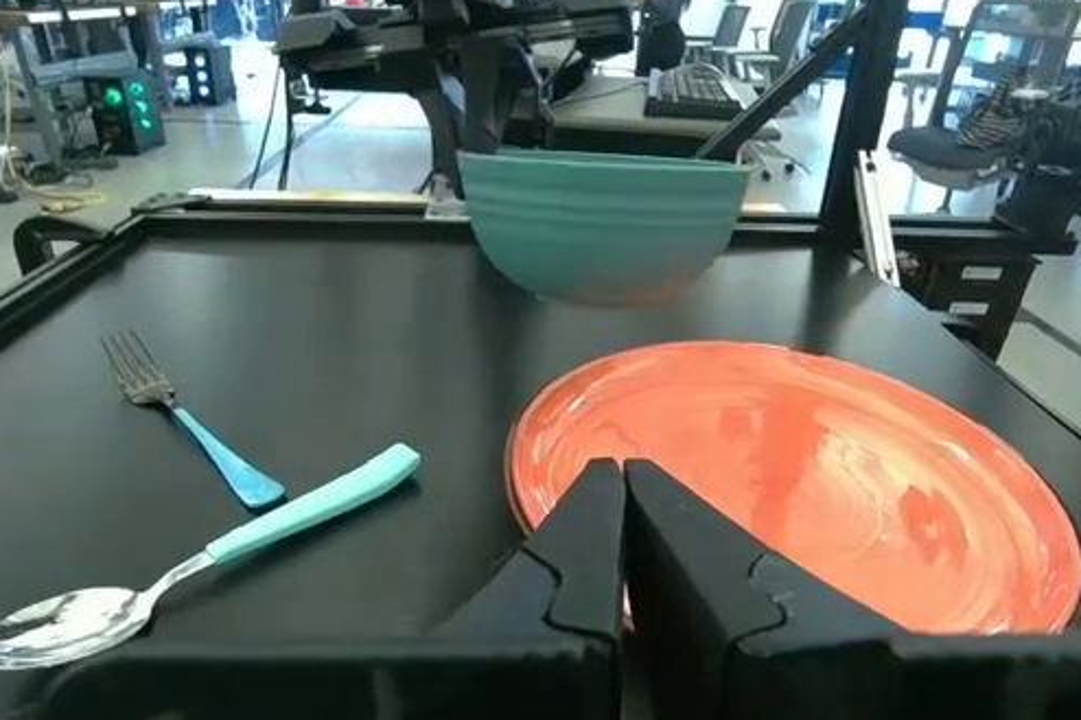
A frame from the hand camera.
Question: Which side should I shove the cutlery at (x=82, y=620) from, left or right, so it slides out of the frame across the more distant side edge?
Answer: left

Question: A puck slides from the cutlery horizontally toward the right border of the image. Will it go over the image's central vertical line?
Answer: yes

